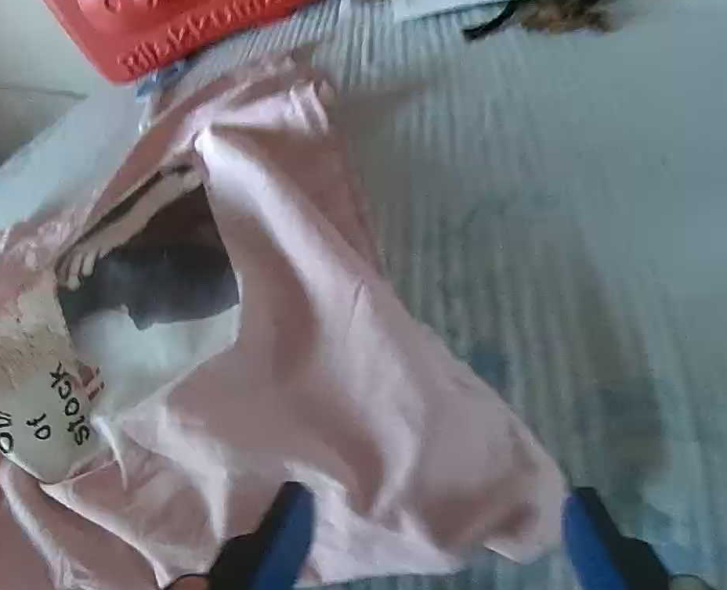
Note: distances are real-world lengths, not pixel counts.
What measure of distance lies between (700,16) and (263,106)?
32.6 cm

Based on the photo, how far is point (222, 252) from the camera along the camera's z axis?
8.80 inches

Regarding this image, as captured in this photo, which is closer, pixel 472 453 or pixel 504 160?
pixel 472 453

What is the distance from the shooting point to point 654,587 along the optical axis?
62 mm

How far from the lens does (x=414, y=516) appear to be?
125mm

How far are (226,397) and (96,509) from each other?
3.27 inches

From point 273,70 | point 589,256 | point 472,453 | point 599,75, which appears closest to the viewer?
point 472,453

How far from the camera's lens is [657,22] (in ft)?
0.863

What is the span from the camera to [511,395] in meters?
0.164

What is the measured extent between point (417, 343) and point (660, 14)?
1.067ft

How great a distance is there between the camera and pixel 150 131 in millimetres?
349

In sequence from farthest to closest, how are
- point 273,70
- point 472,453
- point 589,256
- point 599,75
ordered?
point 273,70 > point 599,75 > point 589,256 > point 472,453

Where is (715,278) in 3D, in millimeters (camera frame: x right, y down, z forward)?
(141, -12, 158)

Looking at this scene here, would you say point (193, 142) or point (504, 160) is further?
point (193, 142)

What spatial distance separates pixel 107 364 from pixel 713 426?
26.8cm

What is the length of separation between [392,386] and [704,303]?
126 mm

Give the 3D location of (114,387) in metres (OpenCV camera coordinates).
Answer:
(-0.125, 0.041, 0.215)

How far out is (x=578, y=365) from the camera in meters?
0.161

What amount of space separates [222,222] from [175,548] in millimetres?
152

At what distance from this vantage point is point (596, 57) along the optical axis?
0.836 ft

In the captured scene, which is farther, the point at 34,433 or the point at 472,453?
the point at 34,433

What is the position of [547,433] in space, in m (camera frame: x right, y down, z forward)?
(0.063, 0.047, 0.152)

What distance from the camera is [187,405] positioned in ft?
0.549
